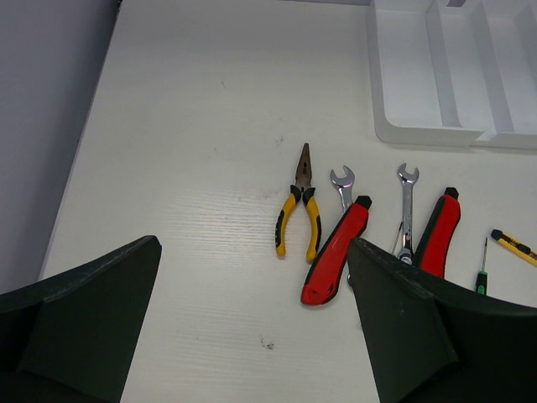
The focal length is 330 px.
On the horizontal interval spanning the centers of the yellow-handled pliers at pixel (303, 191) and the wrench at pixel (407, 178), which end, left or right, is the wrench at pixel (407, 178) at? right
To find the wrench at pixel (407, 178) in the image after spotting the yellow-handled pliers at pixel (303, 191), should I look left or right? right
